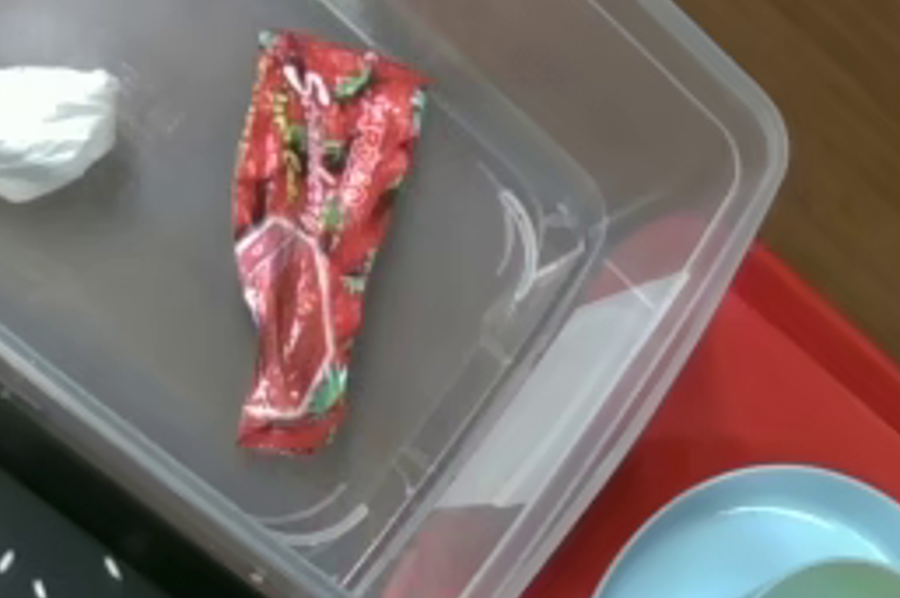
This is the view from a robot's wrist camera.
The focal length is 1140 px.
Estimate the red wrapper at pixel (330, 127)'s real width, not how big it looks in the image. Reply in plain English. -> For the red wrapper at pixel (330, 127), the width is 4.2 cm.
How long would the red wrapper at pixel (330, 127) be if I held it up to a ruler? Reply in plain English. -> The estimate for the length of the red wrapper at pixel (330, 127) is 13.3 cm.
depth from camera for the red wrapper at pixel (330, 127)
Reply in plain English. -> Seen from the camera, the red wrapper at pixel (330, 127) lies at a depth of 35.8 cm.
